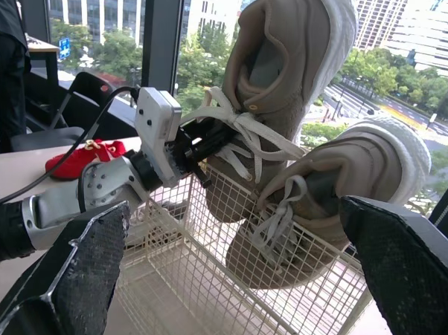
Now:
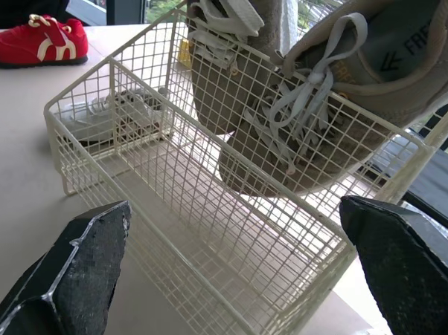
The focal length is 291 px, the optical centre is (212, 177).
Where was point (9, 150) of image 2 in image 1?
hidden
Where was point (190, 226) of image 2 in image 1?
[204, 327]
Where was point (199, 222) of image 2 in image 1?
[212, 322]
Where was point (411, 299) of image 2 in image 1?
on the gripper
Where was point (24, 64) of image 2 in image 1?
[77, 177]
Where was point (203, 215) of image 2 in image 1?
[216, 316]
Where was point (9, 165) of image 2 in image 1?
hidden
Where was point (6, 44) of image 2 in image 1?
[66, 164]
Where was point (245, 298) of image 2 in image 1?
out of view
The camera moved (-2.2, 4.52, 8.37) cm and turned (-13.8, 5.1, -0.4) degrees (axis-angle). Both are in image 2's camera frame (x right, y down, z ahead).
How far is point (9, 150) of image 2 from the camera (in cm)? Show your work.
In image 1: hidden, so can't triangulate
Estimated depth ≈ 34.9 cm
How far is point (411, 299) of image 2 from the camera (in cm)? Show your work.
In image 1: it moves with the camera, so can't triangulate
Estimated depth ≈ 6.7 cm
